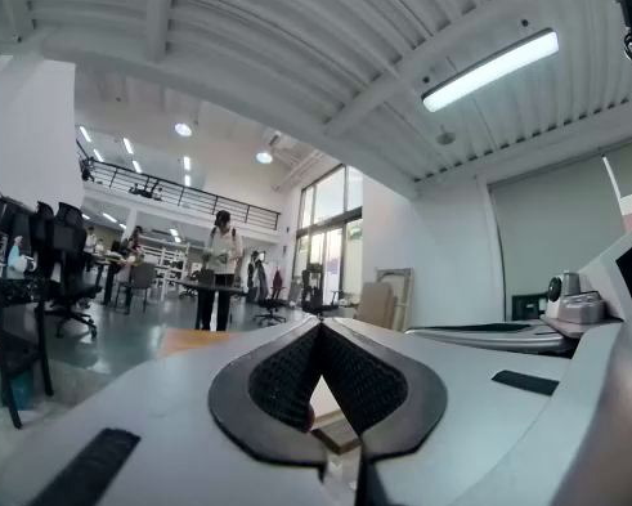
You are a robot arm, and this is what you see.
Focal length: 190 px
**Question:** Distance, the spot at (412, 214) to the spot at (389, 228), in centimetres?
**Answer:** 50.7 cm.

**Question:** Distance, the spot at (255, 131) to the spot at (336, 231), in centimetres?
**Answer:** 411.7 cm.

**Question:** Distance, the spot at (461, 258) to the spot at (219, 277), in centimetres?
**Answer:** 318.6 cm.

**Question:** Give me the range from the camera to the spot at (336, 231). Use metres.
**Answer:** 5.163 m.

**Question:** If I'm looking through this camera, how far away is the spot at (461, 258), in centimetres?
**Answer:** 234.2 cm.

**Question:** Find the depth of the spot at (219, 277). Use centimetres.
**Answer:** 227.7 cm.

